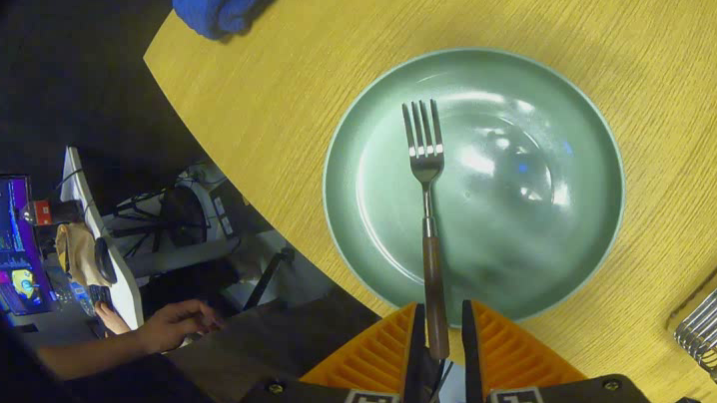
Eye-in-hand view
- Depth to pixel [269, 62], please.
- 307 mm.
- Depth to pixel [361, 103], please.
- 220 mm.
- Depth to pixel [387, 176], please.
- 240 mm.
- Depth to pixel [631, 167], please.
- 168 mm.
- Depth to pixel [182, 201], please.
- 1383 mm.
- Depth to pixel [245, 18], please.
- 299 mm.
